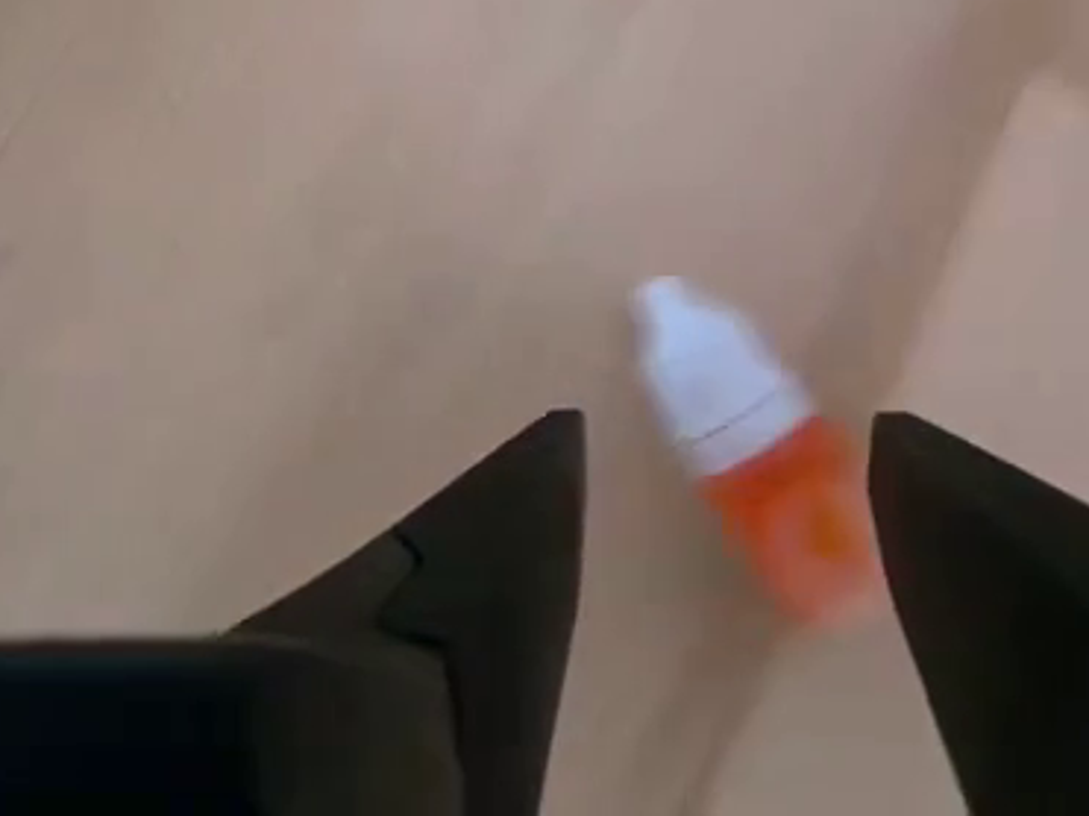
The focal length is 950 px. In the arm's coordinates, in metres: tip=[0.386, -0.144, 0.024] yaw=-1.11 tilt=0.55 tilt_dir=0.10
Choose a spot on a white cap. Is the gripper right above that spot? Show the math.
White cap: pixel (717, 374)
Spot straight below the gripper: (697, 460)
Offset right in the image ≈ 0.002 m
Offset up in the image ≈ 0.011 m
Image right, in the arm's axes = (cos(yaw), sin(yaw)) = (cos(-1.11), sin(-1.11)) = (0.445, -0.896)
Image up, in the arm's axes = (-sin(yaw), cos(yaw)) = (0.896, 0.445)
Move = offset right * image right + offset up * image up = 0.002 * (0.445, -0.896) + 0.011 * (0.896, 0.445) = (0.011, 0.003) m
New position = tip + move = (0.386, -0.144) + (0.011, 0.003) = (0.397, -0.141) m
Length of the move = sqrt(0.011^2 + 0.003^2) = 0.011 m
Lined up (within 0.02 m)? 0.011 < 0.02, so yes
